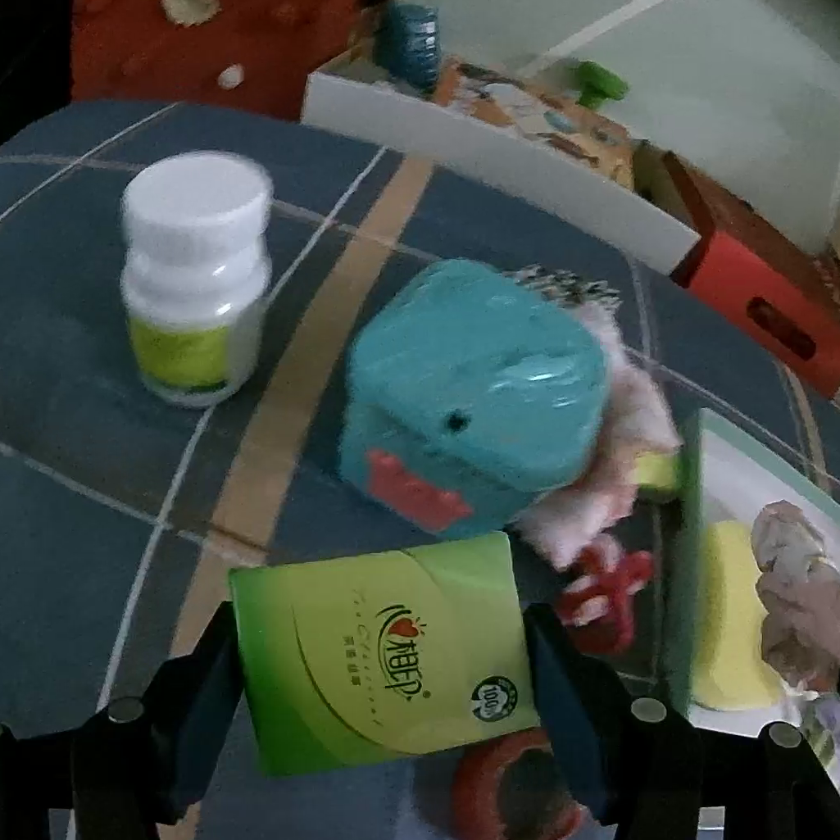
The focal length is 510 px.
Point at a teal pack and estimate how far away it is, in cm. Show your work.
Location: (476, 390)
Opposite edges: (356, 337), (582, 472)
Span in pixels = √((582 − 356)² + (472 − 337)²) = 263 px
Actual span ≈ 8.3 cm
Depth = focal length × actual span / span in pixels = 510 × 8.3 / 263 = 16.1 cm
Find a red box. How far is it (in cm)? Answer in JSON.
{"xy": [745, 268], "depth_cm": 43.7}
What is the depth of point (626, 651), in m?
0.213
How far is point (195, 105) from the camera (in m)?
0.344
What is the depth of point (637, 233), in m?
0.408
